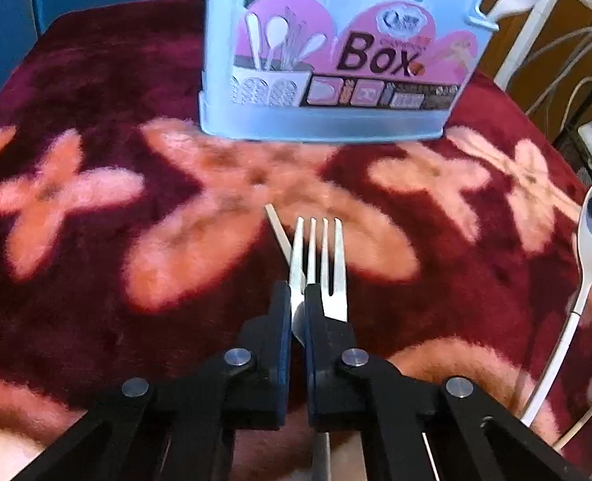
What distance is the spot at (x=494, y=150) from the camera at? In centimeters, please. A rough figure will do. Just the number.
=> 25
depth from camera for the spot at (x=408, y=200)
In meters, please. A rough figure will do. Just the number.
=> 0.19
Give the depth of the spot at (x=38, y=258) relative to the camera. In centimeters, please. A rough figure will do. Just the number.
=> 12
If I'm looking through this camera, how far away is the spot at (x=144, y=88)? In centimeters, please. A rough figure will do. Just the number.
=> 21
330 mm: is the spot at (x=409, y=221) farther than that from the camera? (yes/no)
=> No.
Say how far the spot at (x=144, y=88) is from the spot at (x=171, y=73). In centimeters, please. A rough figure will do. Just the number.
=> 3
